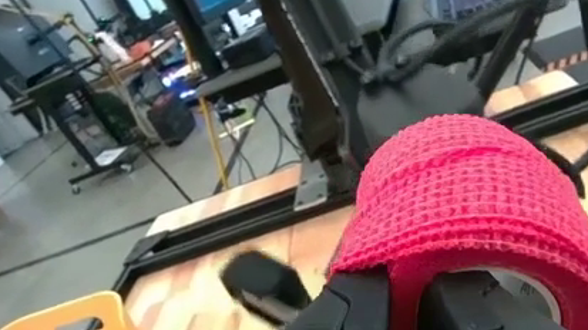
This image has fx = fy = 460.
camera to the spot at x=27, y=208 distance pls It's 481.1 cm away.
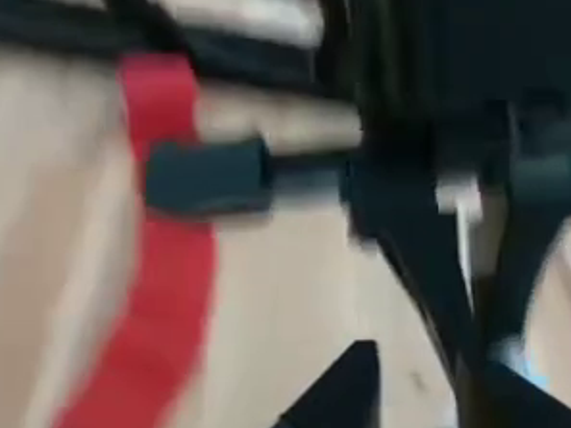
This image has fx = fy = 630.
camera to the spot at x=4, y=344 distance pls It's 34.9 cm away.
